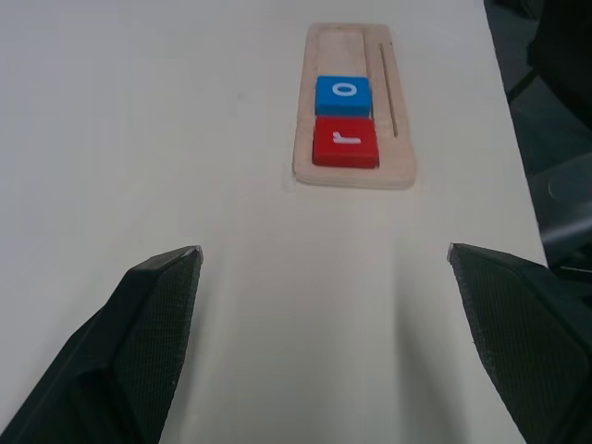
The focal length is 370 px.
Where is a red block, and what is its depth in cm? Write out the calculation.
Pixel: (344, 141)
Endpoints: (314, 141), (376, 143)
Span in pixels = √((376 - 314)² + (143 - 141)²) = 62 px
True span ≈ 3.1 cm
Distance = focal length · true span / span in pixels = 370 · 3.1 / 62 = 18.5 cm
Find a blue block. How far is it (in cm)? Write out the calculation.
Pixel: (342, 96)
Endpoints: (316, 95), (371, 97)
Span in pixels = √((371 - 316)² + (97 - 95)²) = 55 px
True span ≈ 3.0 cm
Distance = focal length · true span / span in pixels = 370 · 3.0 / 55 = 20.2 cm
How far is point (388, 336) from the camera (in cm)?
14.0
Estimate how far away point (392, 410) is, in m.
0.125
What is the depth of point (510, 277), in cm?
7.6
